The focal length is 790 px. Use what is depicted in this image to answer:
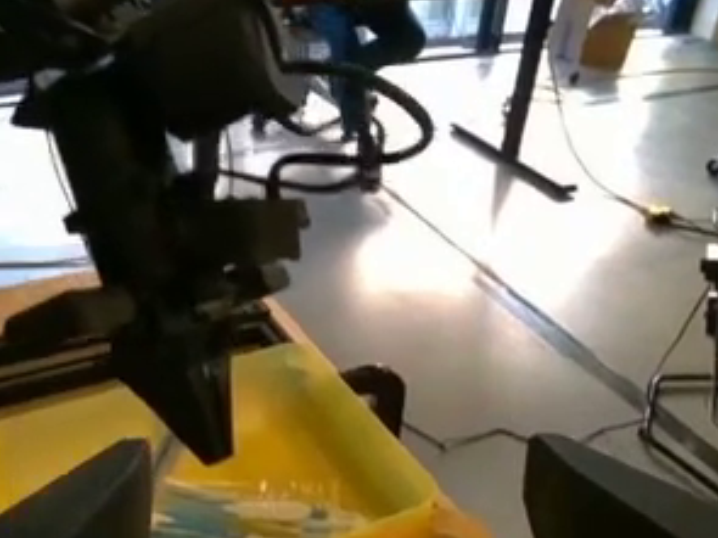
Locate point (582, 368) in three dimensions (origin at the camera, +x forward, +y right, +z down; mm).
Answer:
(2213, 606, 277)

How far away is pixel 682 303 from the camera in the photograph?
2.572m

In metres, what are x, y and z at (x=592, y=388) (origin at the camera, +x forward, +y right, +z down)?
(2.139, 0.612, 0.319)

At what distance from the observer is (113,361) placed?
1.269 feet

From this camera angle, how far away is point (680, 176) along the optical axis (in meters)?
3.432

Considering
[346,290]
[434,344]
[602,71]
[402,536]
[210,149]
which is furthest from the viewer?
[602,71]

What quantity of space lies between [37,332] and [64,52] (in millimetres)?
129

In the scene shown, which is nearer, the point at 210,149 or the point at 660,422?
the point at 210,149

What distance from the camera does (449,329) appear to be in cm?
231.8

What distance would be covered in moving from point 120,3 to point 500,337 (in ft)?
6.620

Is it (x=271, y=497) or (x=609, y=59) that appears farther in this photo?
(x=609, y=59)

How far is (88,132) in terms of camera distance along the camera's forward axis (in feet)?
1.208

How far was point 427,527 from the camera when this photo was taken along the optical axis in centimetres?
48.1

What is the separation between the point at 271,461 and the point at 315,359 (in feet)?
0.290

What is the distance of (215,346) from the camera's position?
1.325 feet

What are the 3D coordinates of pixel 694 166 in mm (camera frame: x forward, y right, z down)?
(3526, 1408, -424)

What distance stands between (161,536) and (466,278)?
7.019 ft

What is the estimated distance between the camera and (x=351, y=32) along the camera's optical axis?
3.196 m

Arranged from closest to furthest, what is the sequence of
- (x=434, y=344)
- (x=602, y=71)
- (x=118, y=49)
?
(x=118, y=49) → (x=434, y=344) → (x=602, y=71)

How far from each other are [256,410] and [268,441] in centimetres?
2.9

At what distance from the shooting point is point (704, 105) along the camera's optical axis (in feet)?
14.003

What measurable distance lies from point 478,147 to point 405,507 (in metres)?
3.150

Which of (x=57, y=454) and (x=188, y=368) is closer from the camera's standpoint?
(x=188, y=368)
